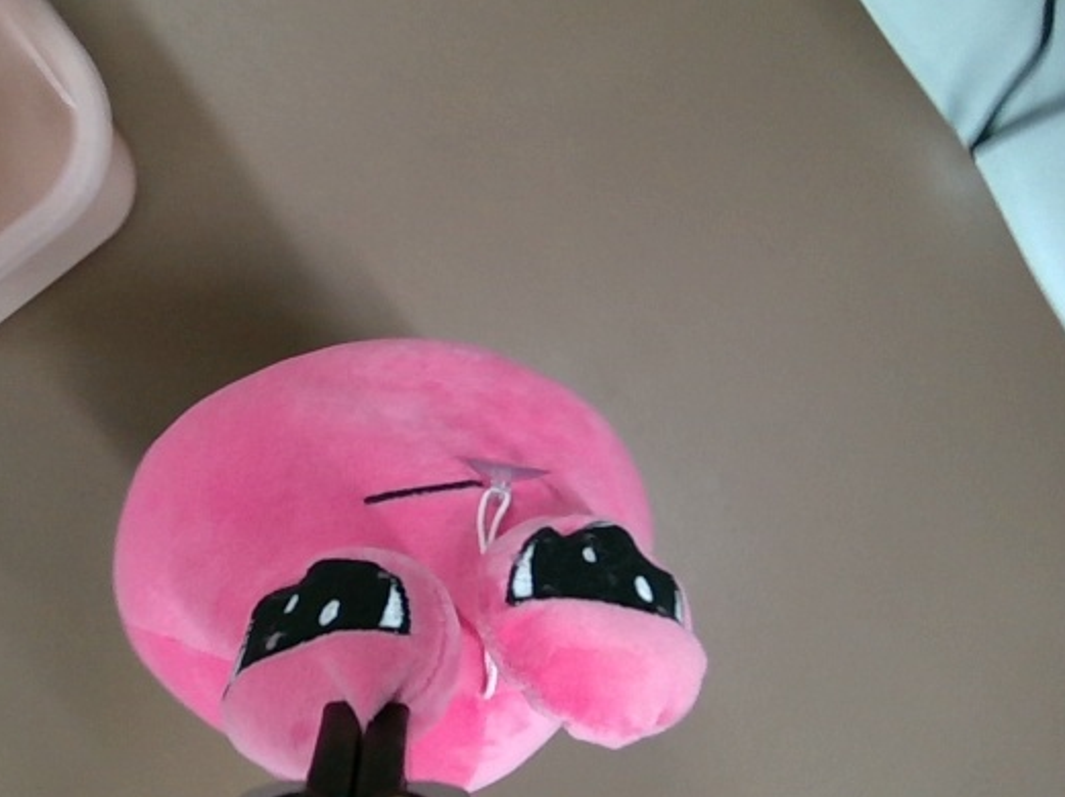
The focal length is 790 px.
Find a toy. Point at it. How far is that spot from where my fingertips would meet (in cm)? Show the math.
Where the fingertips would meet: at (365, 746), depth ≈ 16.4 cm
Toy: at (379, 522), depth ≈ 21.3 cm
Forward = object depth - fingertip depth = 21.3 - 16.4 = 4.9 cm
Right of the fingertips ≈ 0.0 cm
Down from the fingertips ≈ -4.3 cm
Distance = sqrt(forward^2 + right^2 + down^2) = sqrt(4.9^2 + 0.0^2 + (-4.3)^2) = 6.5 cm
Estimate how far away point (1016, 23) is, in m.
0.514
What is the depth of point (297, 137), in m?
0.506
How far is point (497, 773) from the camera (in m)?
0.199
